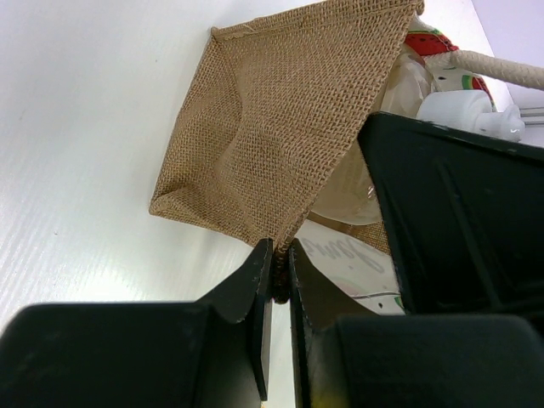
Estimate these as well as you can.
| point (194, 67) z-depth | 23.3 cm |
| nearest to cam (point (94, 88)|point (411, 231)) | point (411, 231) |
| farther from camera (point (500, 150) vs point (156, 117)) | point (156, 117) |
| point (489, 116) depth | 11.1 cm |
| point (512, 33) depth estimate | 52.8 cm |
